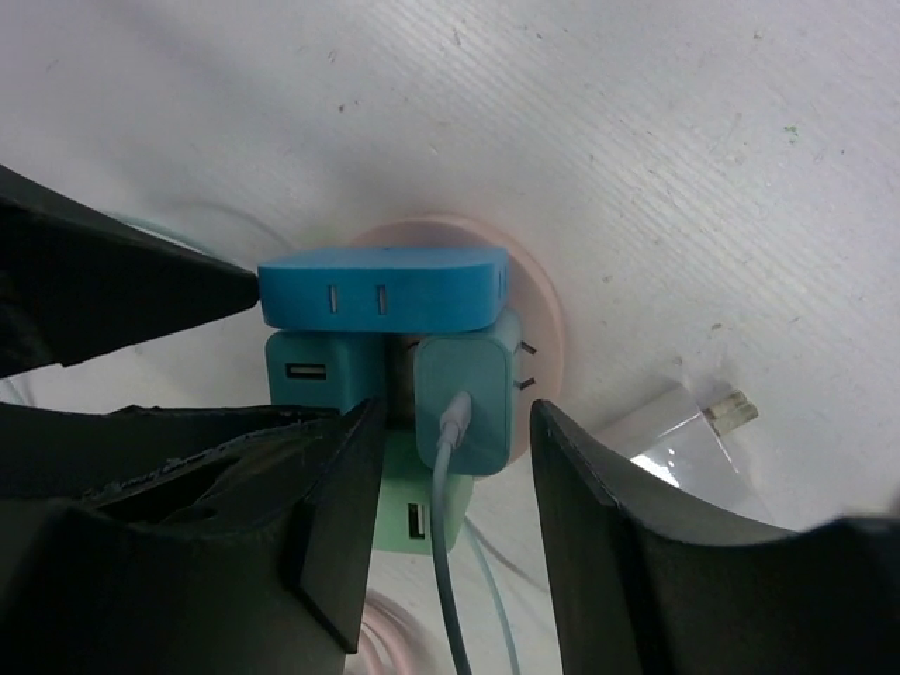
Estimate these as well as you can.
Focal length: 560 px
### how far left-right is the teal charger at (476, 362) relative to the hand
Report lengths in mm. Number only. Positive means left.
-5

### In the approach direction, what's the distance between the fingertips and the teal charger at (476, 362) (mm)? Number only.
9

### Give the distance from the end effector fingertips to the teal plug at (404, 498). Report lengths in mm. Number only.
32

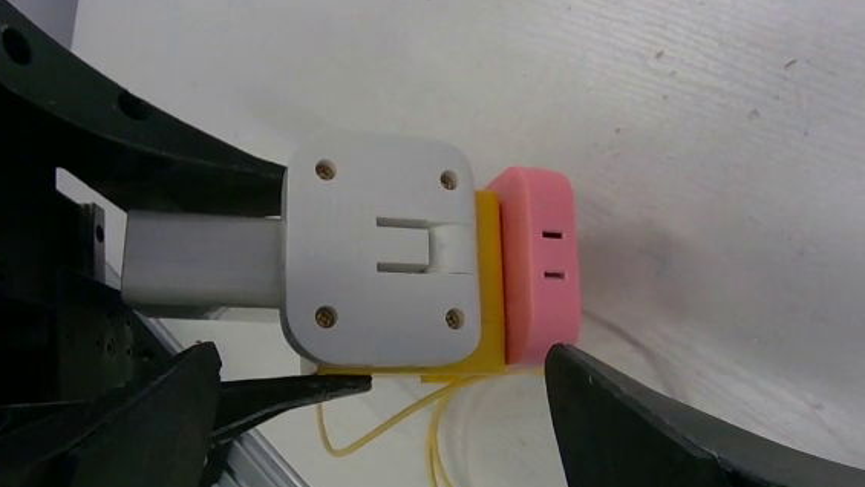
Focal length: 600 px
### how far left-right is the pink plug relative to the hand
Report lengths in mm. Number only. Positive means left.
-47

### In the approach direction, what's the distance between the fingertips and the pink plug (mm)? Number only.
43

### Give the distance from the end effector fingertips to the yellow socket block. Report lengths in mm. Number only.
46

